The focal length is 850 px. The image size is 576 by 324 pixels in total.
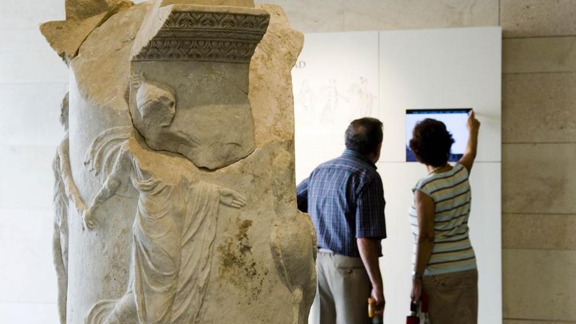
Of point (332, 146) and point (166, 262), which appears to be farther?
point (332, 146)

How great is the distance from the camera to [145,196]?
2926mm

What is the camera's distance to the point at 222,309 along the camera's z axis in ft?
9.80

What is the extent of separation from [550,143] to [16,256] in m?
4.39

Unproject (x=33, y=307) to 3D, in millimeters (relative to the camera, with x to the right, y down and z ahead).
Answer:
(-2089, 1194, 7012)

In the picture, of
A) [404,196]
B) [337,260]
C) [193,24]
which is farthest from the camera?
[404,196]

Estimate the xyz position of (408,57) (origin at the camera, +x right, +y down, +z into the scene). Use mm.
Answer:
(889, -771, 6281)

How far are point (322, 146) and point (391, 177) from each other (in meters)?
0.56

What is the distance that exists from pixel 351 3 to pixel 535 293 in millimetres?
2650

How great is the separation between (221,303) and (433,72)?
370cm

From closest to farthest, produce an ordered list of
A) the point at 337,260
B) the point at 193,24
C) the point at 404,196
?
the point at 193,24 → the point at 337,260 → the point at 404,196

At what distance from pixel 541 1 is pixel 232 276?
437 centimetres

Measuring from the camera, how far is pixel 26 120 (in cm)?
704

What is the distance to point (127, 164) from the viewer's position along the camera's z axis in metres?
2.97

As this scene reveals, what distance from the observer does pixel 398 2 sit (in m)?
6.62

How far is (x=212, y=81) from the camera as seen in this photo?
3012mm

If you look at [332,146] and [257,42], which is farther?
[332,146]

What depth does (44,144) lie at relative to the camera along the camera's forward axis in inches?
278

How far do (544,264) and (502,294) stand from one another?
1.28 feet

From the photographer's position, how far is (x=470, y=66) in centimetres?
617

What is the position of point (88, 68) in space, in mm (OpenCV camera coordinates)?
(-765, -358, 3268)

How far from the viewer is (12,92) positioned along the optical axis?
707cm

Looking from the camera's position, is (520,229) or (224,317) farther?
(520,229)
